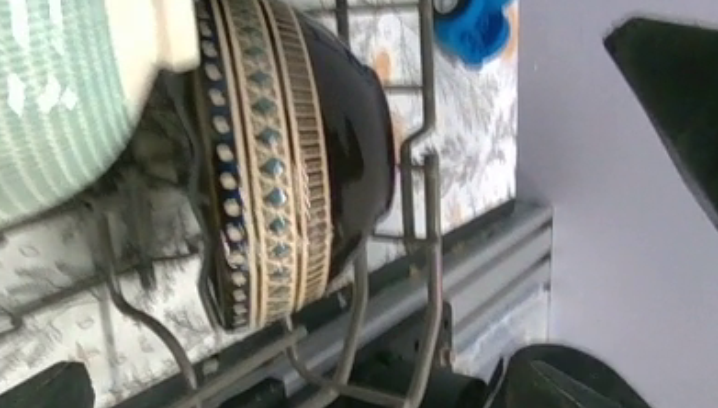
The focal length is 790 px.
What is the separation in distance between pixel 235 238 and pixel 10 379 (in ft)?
0.34

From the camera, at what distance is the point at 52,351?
0.27 metres

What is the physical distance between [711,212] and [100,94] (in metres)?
0.20

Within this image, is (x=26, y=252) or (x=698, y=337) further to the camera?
(x=698, y=337)

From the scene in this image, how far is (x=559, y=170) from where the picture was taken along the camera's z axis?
0.69 m

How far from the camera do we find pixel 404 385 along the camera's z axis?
1.365 feet

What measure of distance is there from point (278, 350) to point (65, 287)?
0.12 m

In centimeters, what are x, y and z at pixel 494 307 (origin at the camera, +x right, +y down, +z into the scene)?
(10.3, 8.0, 60.9)

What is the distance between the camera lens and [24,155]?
0.524 feet

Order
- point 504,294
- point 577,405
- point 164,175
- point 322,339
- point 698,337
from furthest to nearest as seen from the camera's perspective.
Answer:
point 698,337, point 504,294, point 322,339, point 164,175, point 577,405

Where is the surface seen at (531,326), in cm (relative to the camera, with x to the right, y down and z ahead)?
(14.9, 10.7, 68.8)

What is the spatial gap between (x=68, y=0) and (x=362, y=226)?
0.12 meters

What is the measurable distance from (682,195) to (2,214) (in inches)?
22.82

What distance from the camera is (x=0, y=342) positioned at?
250mm

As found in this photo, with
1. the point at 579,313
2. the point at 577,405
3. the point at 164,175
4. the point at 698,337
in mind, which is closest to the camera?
the point at 577,405

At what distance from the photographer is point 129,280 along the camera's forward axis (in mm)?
296

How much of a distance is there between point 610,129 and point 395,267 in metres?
0.28

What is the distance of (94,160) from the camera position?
18.0 cm

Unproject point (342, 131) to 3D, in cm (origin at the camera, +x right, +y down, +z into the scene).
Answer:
(-0.5, -2.0, 22.8)

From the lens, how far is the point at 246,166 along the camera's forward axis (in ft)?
0.69

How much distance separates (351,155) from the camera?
0.23m
